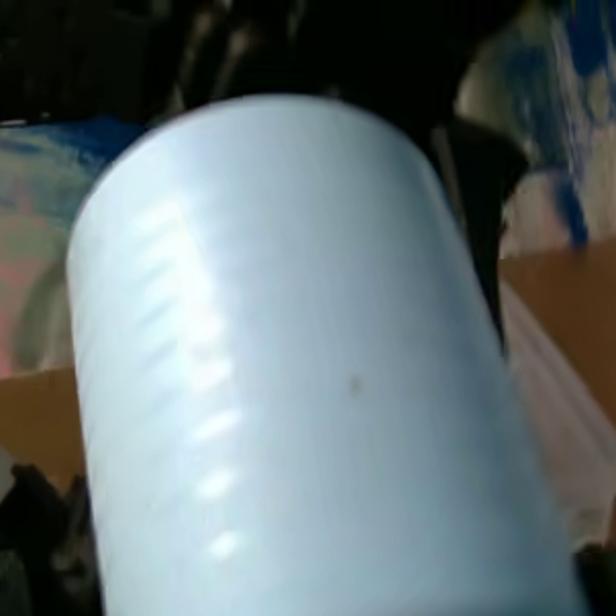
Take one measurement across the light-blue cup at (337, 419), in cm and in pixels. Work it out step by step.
Actual size ≈ 6.1 cm
Endpoints: (84, 450), (519, 398)
Size in the image = √((519 - 84)² + (450 - 398)²) = 438 px
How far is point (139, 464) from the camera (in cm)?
8.2
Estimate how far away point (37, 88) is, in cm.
22.1
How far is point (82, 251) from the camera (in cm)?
10.3
